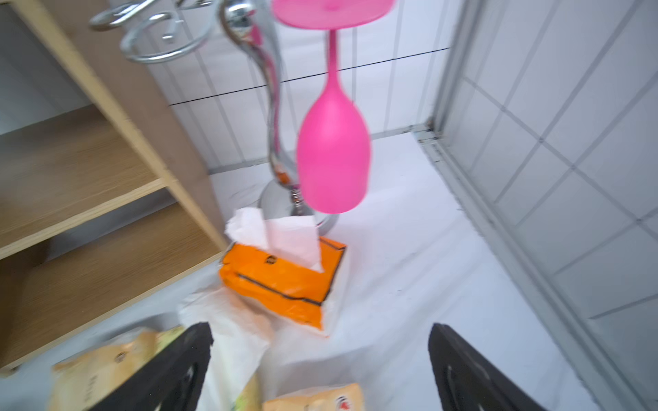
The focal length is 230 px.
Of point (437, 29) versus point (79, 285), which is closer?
point (79, 285)

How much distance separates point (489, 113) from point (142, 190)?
0.54 m

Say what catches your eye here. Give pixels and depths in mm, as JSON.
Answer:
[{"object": "glossy pink goblet", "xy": [332, 153], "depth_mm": 203}]

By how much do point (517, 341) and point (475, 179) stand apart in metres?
0.26

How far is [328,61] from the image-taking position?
0.559 feet

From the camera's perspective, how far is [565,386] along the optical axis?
0.805 ft

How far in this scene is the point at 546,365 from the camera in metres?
0.26

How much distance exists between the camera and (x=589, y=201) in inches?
11.71

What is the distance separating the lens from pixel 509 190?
40.6 centimetres

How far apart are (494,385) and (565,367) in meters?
0.32

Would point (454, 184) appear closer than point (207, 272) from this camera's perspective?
No

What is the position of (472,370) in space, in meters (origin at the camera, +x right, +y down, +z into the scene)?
(0.046, 0.048, 0.071)

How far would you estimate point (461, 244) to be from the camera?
1.166 feet

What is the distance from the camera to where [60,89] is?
39.0cm

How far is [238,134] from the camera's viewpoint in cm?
48.8

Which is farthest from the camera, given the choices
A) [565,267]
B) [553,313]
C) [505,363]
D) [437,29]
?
[437,29]

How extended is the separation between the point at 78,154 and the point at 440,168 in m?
0.57

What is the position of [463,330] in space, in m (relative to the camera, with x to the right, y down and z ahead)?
(0.174, 0.144, 0.284)
